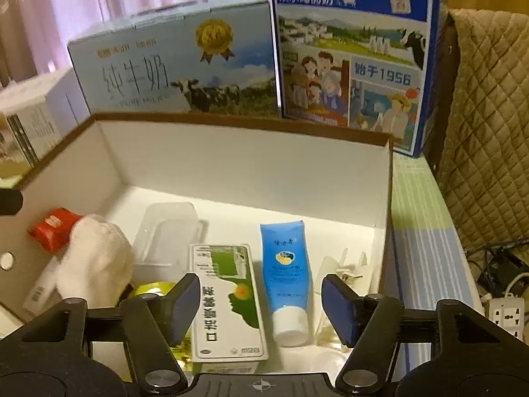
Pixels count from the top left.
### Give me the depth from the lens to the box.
33.5cm

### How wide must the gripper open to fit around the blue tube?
4.1cm

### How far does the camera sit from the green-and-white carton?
25.0cm

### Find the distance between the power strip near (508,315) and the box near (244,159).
51.8cm

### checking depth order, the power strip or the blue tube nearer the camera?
the blue tube

